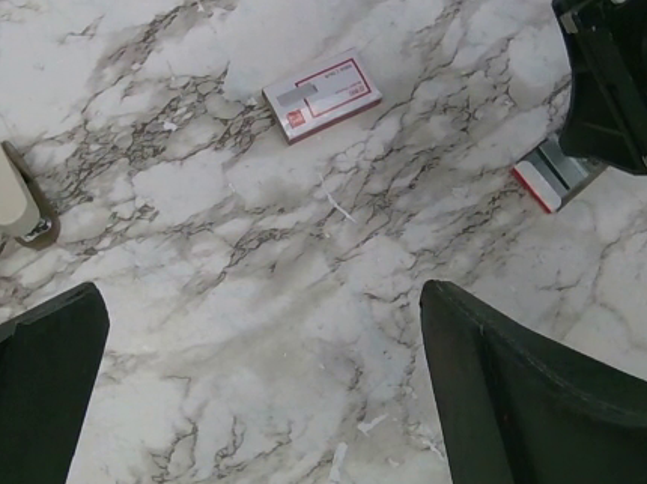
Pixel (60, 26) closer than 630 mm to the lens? Yes
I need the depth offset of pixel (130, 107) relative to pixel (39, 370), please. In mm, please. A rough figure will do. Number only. 263
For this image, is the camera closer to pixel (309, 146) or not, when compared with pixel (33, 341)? No
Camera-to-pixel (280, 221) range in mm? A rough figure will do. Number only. 370
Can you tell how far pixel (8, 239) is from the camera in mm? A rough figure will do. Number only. 348
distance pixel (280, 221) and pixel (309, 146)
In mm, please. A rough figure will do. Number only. 53
